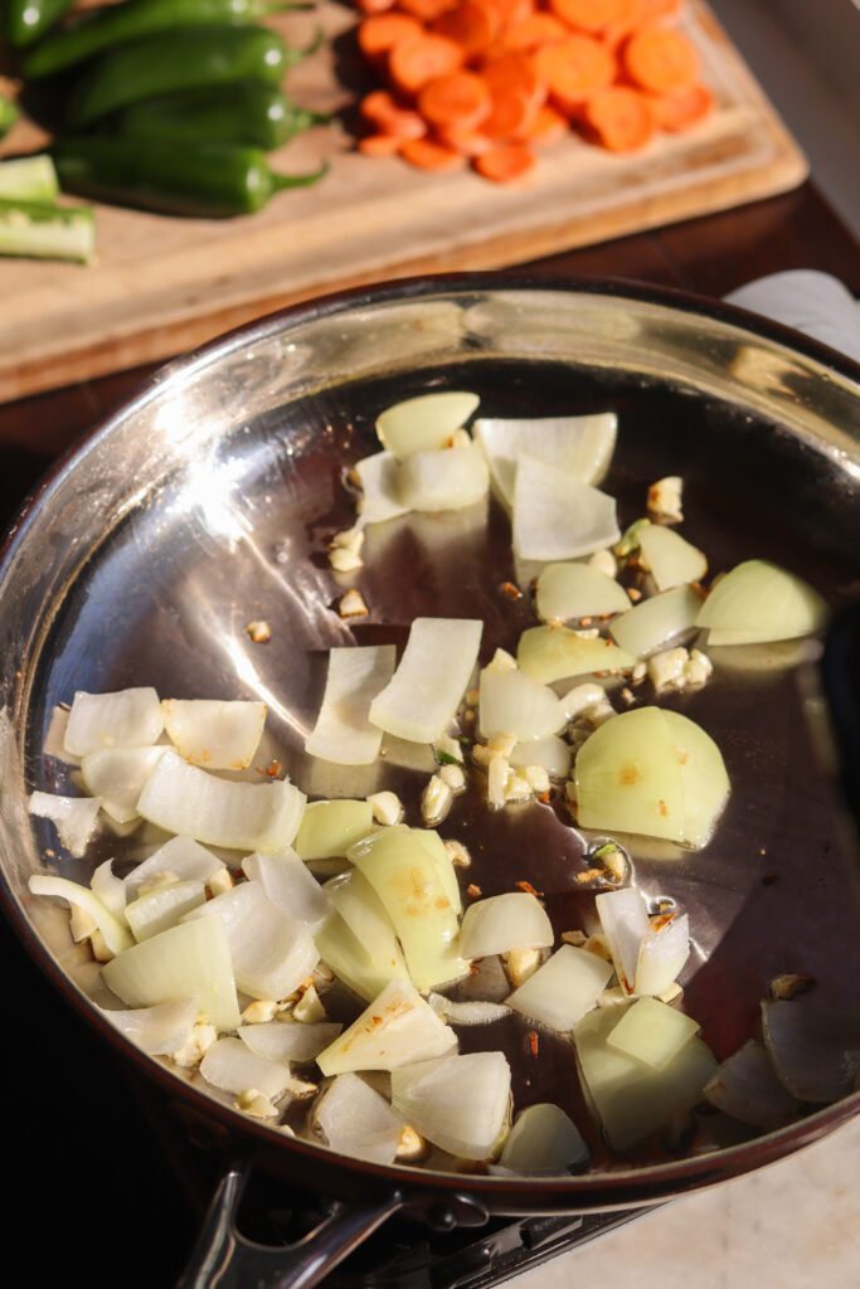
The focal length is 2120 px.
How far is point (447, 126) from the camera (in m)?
0.726
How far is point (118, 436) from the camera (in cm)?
59.2
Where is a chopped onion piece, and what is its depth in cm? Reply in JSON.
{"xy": [220, 807], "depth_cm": 54.7}
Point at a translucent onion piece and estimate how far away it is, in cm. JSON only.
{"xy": [413, 903], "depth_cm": 52.0}
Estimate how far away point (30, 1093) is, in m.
0.541
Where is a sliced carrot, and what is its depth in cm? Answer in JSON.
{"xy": [576, 69], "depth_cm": 74.0}
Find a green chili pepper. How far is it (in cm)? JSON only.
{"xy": [173, 174], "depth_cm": 71.6}
